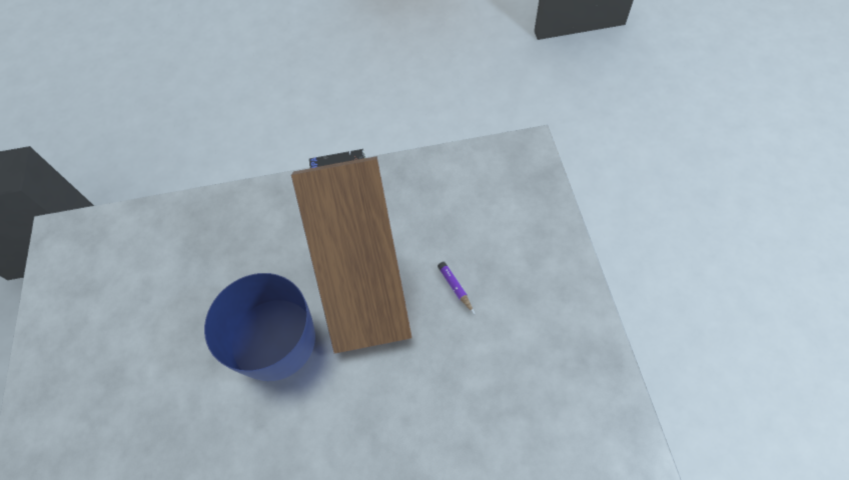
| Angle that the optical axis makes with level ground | 62° |
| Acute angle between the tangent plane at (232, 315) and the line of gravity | 7° |
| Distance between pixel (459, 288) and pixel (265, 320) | 283 millimetres |
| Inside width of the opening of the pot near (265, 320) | 132 millimetres |
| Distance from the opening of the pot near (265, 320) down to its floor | 77 millimetres |
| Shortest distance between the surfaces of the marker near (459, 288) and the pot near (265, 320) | 197 millimetres |
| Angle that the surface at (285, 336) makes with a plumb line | 90° |
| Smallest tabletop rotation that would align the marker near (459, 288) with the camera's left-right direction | 60° |
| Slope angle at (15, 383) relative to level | 0° |
